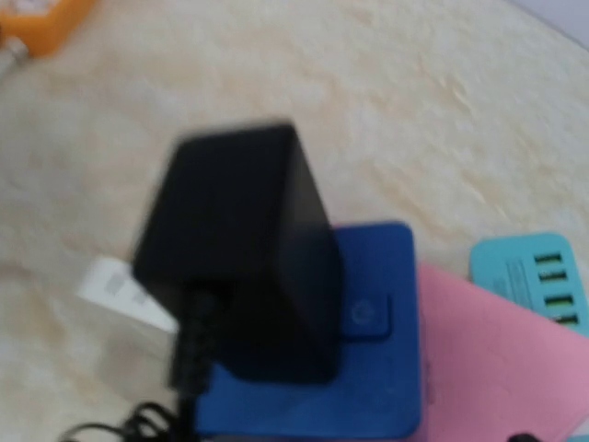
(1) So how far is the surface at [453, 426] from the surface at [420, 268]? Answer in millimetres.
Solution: Roughly 60 millimetres in a straight line.
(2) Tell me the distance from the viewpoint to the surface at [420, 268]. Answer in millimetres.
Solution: About 174 millimetres from the camera.
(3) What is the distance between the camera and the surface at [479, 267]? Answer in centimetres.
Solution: The depth is 20.0 centimetres.
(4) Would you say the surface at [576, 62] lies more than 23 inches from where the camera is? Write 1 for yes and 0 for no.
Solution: 0
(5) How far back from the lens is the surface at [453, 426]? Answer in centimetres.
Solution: About 13.7 centimetres.
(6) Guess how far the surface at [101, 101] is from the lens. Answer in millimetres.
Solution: 289 millimetres from the camera.
